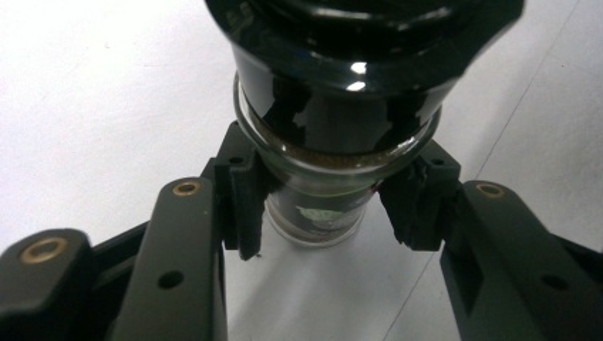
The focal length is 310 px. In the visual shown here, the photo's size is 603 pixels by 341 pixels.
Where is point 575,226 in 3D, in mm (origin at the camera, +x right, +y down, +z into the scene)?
(118, 24, 132)

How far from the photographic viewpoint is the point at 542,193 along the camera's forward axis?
0.14 m

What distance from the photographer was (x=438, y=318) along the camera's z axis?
11.6cm

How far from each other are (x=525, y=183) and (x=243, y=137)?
134 millimetres

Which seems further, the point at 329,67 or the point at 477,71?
the point at 477,71

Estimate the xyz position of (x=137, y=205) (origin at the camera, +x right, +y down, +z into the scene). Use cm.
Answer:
(-7.0, 1.5, 13.2)

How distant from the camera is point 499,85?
0.16 metres

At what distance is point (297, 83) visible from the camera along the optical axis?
3.3cm

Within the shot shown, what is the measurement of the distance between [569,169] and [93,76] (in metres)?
0.24

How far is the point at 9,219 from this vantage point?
12.8 centimetres

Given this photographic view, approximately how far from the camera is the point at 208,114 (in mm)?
151

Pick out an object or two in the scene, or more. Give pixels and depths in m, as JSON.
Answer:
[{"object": "jar", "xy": [334, 107], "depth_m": 0.036}]

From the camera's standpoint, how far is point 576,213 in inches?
5.29

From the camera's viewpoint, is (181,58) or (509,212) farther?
(181,58)

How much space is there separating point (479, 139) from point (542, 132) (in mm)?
33

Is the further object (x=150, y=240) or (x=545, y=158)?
(x=545, y=158)

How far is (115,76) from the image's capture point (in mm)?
159

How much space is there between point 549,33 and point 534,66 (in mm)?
30
